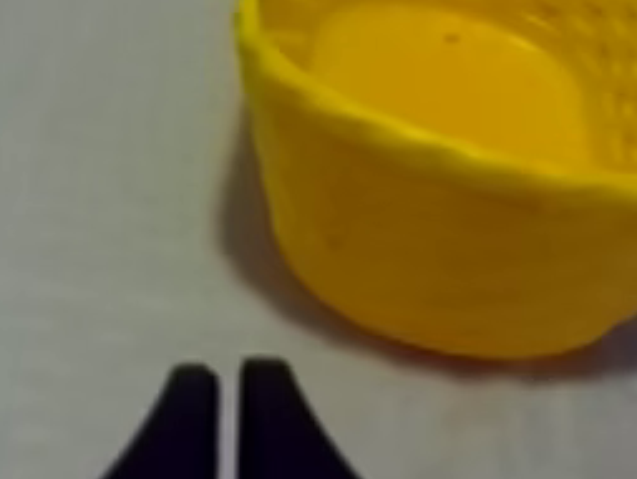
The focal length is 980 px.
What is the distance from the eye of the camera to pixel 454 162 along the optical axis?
24.0cm

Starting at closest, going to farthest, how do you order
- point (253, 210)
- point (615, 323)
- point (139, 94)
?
point (615, 323), point (253, 210), point (139, 94)

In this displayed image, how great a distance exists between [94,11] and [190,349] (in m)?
0.176

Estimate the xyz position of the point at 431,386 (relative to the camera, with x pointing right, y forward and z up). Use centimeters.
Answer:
(3.7, 31.9, -4.9)

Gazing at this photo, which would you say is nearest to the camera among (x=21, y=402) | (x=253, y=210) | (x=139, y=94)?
(x=21, y=402)

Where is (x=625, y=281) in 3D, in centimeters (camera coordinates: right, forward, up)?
(9.2, 28.5, -1.3)

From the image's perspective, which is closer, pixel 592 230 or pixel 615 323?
pixel 592 230

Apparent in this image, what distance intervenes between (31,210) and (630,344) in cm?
22.1

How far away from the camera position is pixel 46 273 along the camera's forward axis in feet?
1.045

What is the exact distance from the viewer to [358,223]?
27.5 cm

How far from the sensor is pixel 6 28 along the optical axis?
0.393m

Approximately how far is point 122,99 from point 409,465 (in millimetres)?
182

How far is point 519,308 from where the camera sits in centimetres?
29.2

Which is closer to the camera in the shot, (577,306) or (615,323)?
(577,306)

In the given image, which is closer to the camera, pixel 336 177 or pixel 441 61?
pixel 336 177

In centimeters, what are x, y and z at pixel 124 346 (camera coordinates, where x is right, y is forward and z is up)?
(-6.1, 30.6, -3.4)

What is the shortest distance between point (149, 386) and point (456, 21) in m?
0.240

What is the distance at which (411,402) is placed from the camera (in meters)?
0.314

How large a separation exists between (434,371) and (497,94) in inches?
5.95

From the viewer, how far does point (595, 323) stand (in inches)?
12.19

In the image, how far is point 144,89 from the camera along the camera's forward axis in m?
0.383

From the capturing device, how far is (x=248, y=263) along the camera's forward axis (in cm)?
33.8

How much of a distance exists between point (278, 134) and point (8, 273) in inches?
4.35
